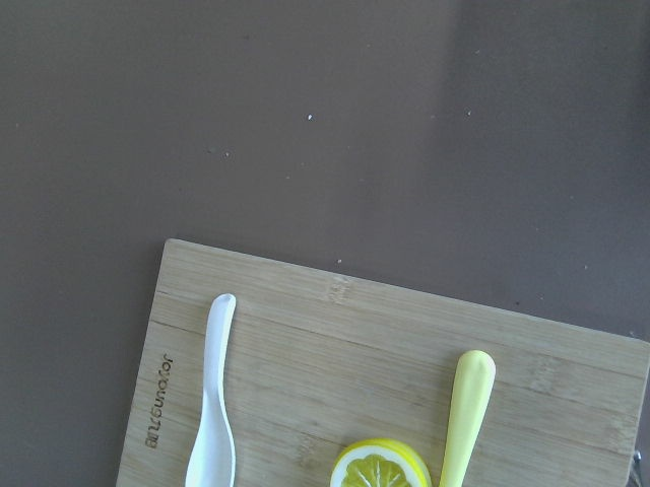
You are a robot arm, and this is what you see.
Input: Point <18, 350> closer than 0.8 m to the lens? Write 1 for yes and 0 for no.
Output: 1
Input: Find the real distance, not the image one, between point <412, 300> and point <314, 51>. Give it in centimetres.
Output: around 19.9 cm
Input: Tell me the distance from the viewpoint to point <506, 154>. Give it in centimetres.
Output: around 30.9 cm
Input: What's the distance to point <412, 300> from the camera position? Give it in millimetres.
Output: around 303 mm
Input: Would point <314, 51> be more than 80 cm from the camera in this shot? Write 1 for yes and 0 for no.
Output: 0
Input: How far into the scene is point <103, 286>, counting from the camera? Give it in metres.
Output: around 0.394 m
